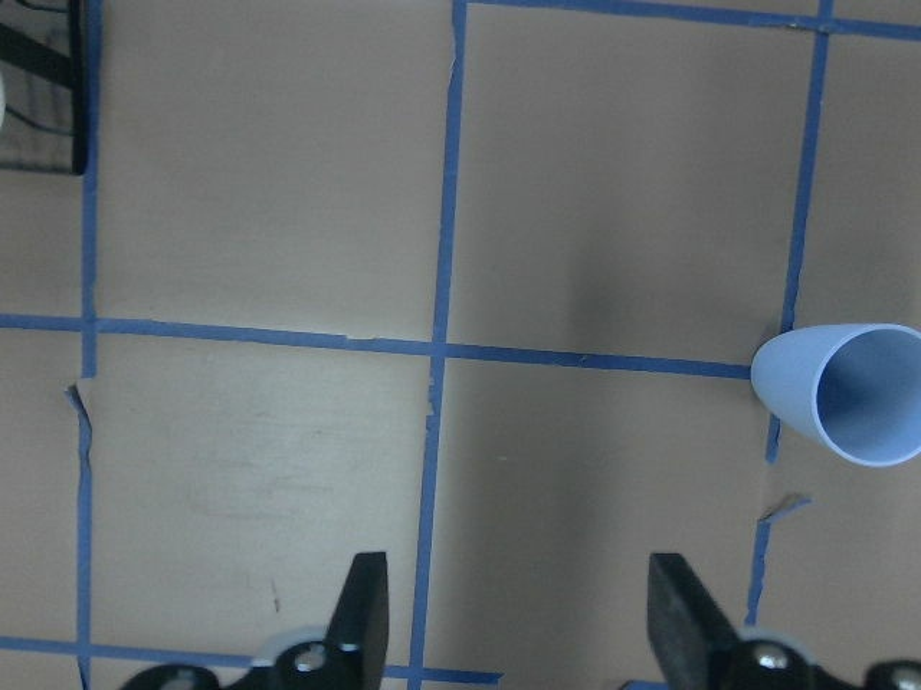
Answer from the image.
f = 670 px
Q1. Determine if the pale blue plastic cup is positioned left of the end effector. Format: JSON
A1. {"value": false}

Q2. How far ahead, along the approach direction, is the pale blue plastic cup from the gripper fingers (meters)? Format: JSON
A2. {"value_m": 0.299}

